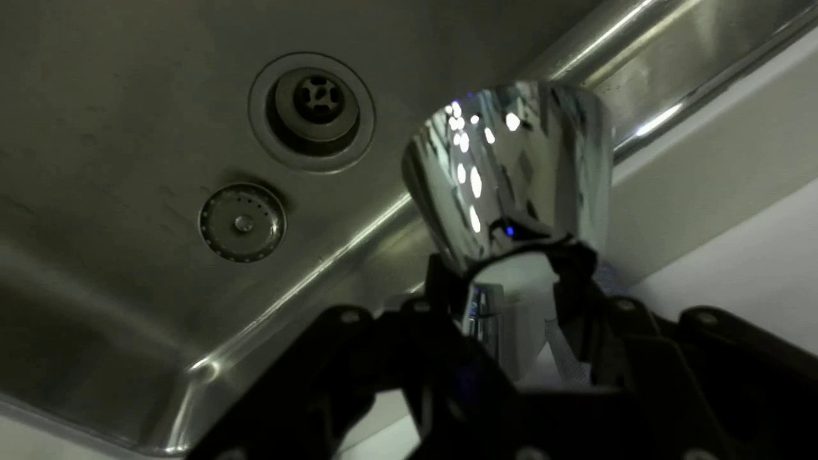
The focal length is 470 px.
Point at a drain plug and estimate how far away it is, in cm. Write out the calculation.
Location: (243, 222)
Edge pixels: (209, 197), (275, 246)
Apparent size = sqrt((275 - 209)^2 + (246 - 197)^2) = 82 px
Physical size: about 7.9 cm
Distance = focal length * physical size / apparent size = 470 * 7.9 / 82 = 45.3 cm
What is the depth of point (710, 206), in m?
0.37
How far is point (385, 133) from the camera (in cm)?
44.0
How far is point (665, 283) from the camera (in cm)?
39.4
